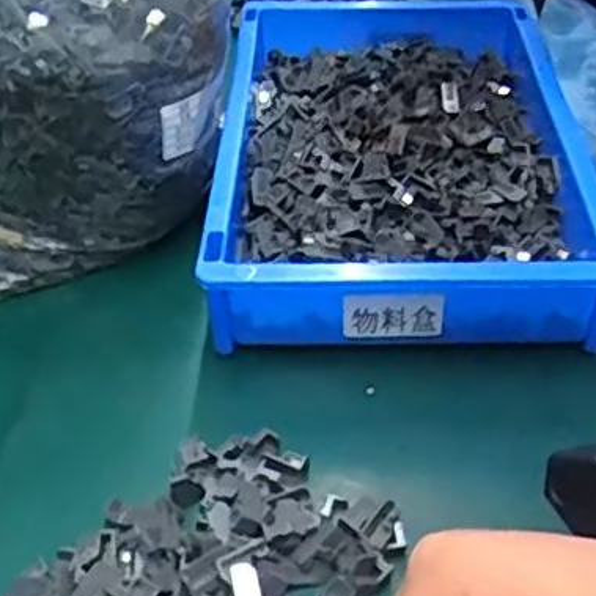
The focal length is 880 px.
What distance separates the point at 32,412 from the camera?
17.70 inches

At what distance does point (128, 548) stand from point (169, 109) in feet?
0.717

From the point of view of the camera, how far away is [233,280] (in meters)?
0.419

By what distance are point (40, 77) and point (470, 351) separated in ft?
0.839

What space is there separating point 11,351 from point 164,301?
0.085m

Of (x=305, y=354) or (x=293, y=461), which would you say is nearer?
(x=293, y=461)

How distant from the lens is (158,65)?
44.3 cm

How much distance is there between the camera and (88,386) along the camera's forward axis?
1.508ft

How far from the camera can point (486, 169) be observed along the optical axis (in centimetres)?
52.4

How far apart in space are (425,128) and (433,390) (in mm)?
181

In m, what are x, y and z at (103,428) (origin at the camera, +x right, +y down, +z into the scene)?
(-0.095, 0.063, 0.443)

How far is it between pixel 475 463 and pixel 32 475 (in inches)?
8.31

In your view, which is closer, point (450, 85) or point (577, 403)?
point (577, 403)

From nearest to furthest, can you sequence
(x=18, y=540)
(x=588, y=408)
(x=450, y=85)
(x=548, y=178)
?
(x=18, y=540) < (x=588, y=408) < (x=548, y=178) < (x=450, y=85)

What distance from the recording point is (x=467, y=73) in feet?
1.937

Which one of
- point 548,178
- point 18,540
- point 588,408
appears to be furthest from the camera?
point 548,178

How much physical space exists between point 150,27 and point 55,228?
0.124 metres

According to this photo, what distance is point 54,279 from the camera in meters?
0.517

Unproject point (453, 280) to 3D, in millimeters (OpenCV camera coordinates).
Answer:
(74, -8, 415)

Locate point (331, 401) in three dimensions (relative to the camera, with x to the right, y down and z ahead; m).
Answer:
(0.017, 0.052, 0.455)

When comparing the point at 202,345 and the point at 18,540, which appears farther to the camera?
the point at 202,345

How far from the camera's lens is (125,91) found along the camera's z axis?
438 millimetres

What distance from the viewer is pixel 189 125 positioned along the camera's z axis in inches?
18.73
